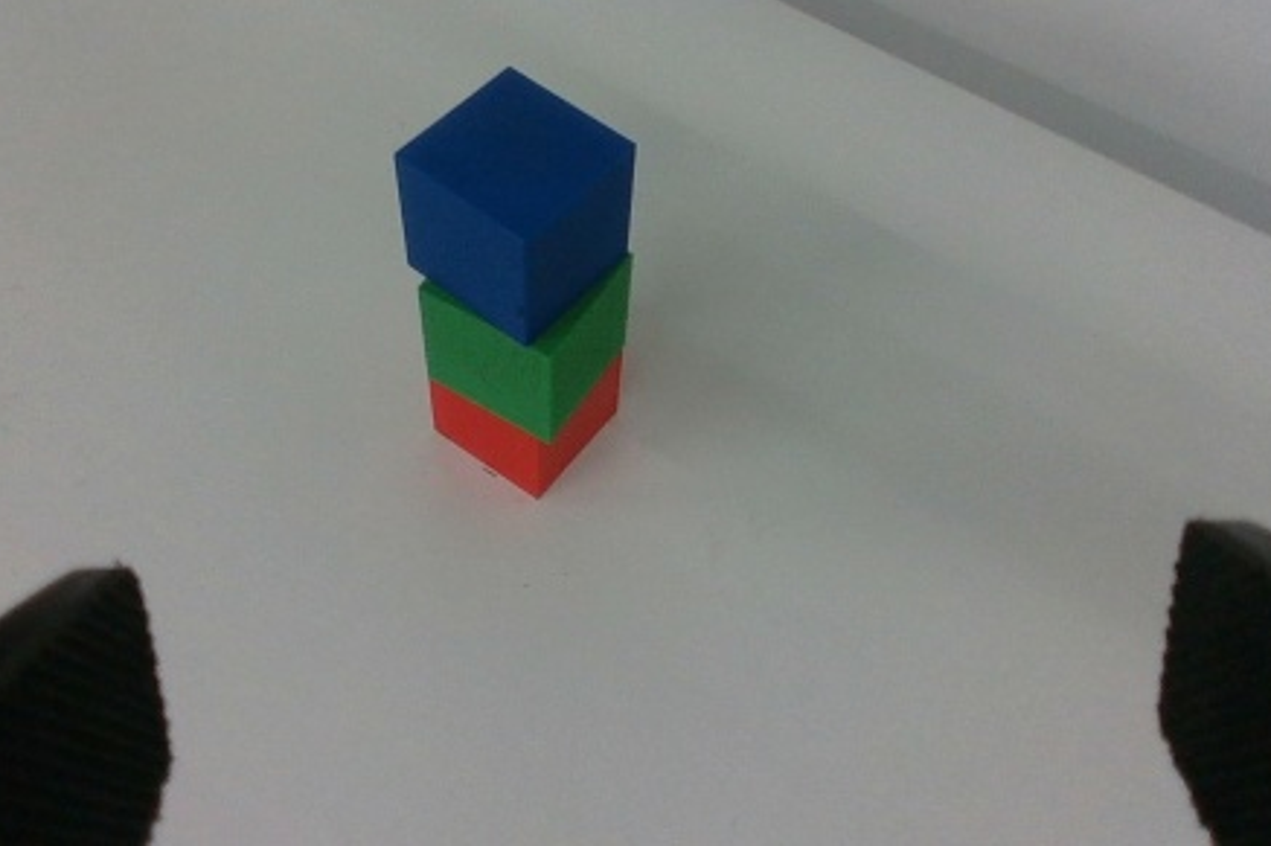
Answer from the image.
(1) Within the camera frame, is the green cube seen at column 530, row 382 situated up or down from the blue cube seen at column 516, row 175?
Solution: Down
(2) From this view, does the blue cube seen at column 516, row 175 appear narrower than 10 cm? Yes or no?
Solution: Yes
